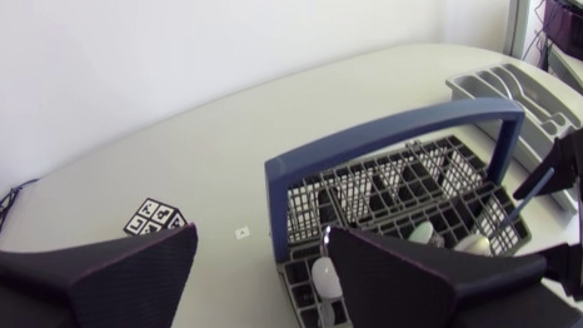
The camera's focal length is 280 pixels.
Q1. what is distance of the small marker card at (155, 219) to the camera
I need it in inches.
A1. about 12.7 inches

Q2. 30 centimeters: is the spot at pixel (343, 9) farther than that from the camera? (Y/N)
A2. Y

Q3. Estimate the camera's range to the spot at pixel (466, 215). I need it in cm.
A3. about 21.4 centimeters

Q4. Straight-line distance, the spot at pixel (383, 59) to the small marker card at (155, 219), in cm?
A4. about 66.1 centimeters

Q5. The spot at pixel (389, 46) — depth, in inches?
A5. about 30.4 inches

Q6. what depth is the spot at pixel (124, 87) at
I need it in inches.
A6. about 21.0 inches

